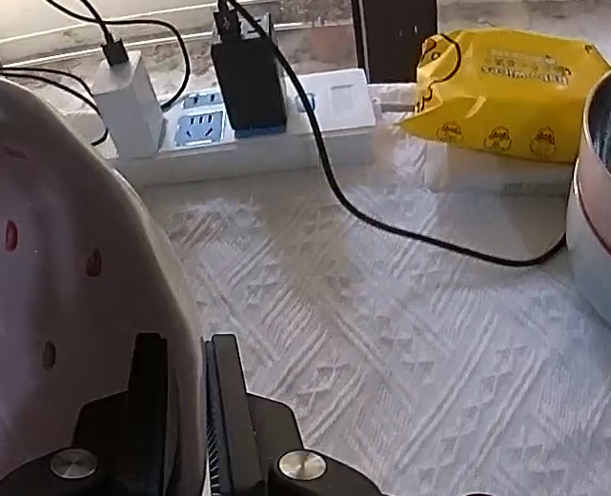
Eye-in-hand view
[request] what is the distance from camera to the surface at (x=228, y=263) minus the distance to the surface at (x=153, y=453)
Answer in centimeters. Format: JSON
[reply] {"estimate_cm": 26.0}
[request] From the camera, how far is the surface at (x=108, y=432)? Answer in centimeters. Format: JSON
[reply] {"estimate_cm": 8.8}
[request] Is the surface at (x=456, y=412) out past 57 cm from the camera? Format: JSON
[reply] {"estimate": false}
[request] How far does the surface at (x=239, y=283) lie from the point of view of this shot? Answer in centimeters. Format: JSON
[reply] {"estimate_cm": 33.2}
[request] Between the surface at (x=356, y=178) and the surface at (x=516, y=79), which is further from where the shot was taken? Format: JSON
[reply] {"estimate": "surface at (x=356, y=178)"}
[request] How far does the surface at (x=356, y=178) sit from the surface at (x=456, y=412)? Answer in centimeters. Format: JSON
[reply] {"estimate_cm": 16.5}
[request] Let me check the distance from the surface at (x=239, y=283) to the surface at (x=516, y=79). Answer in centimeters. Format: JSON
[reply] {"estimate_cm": 19.9}
